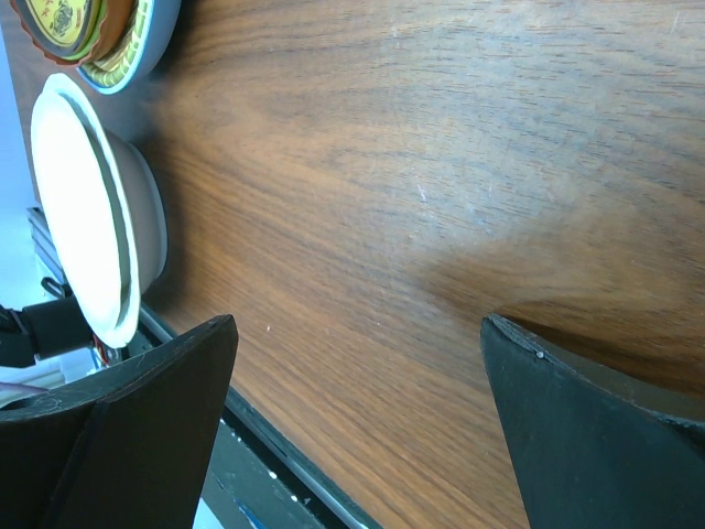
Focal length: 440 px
The white plate near (83, 209) is at a depth of 32.9 cm.
From the camera's viewpoint, the farther of point (539, 419) and point (474, 452) is point (474, 452).
From the look of it, point (419, 236) is 16.4 cm from the camera.
The range offset of point (386, 468) beyond point (689, 310) is 9.9 cm.
